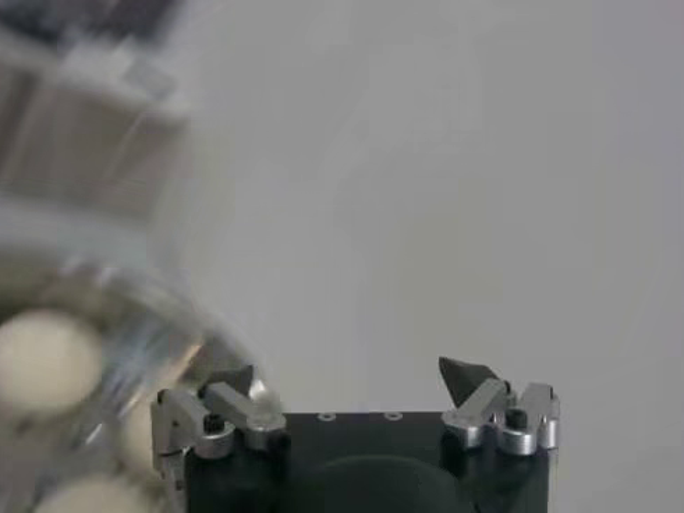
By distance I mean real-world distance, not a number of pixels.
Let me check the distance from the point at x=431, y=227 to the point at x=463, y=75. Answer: 18.3 centimeters
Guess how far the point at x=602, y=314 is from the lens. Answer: 43.1 centimeters
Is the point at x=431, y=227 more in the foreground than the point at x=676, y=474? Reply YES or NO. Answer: NO
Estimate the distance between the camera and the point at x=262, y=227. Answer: 68.2 centimeters
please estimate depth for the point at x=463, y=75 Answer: 54.6 centimeters
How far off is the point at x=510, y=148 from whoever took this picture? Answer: 50.1 centimeters
